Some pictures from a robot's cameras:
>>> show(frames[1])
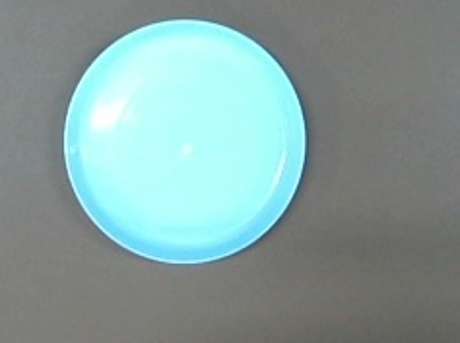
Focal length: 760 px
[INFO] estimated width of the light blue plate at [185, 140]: 186 millimetres.
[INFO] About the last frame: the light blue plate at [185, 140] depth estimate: 590 millimetres.
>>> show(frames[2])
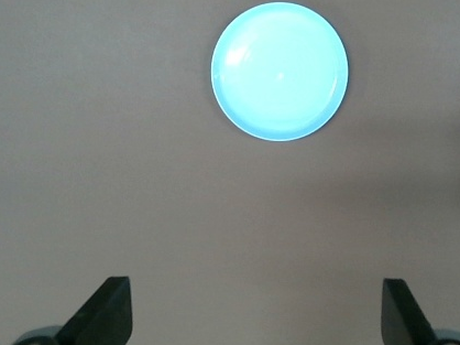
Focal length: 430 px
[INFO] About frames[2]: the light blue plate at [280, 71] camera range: 589 millimetres.
